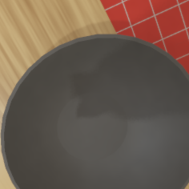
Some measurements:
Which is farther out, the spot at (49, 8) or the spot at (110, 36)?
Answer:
spot at (49, 8)
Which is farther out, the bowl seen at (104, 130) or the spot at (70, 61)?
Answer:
bowl seen at (104, 130)
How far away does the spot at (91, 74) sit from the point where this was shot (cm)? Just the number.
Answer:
26.5
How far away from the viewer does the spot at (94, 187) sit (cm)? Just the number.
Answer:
27.3
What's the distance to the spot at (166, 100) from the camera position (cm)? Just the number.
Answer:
26.5
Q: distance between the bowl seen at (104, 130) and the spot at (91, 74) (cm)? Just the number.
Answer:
6.1
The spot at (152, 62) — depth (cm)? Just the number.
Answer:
24.6
